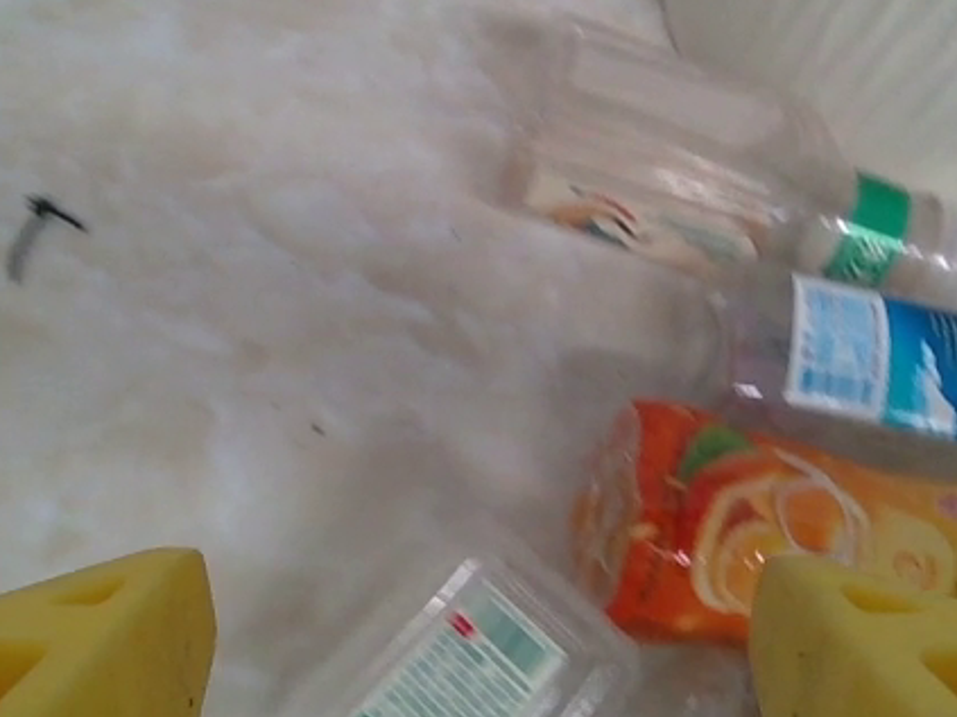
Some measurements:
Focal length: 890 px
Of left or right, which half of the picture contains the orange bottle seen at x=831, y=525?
right
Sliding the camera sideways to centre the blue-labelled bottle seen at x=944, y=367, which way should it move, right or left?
right
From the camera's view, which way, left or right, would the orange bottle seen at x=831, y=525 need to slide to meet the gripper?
left
